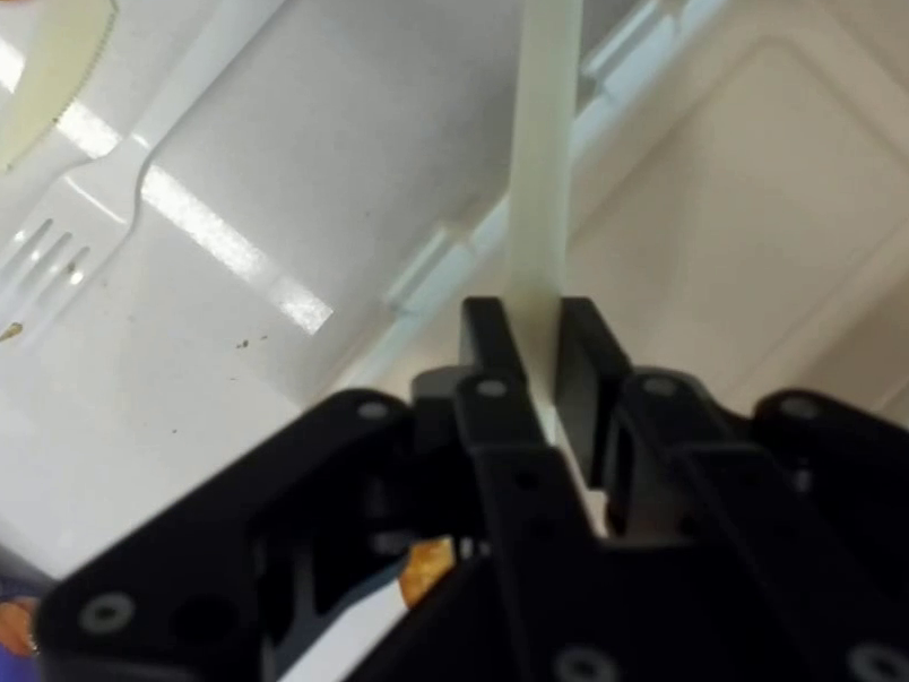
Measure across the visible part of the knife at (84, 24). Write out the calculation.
Real span ≈ 1.9 cm
Edge pixels: (46, 9), (109, 34)
Span in pixels = √((109 − 46)² + (34 − 9)²) = 68 px
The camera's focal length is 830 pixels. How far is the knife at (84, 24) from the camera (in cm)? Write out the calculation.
Distance from the camera = focal length × real span ÷ span in pixels = 830 × 1.9 ÷ 68 = 23.2 cm
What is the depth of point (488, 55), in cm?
25.1
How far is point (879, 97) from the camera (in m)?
0.256
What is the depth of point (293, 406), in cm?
27.7
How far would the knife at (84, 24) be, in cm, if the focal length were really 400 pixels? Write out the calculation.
Distance from the camera = focal length × real span ÷ span in pixels = 400 × 1.9 ÷ 68 = 11.2 cm
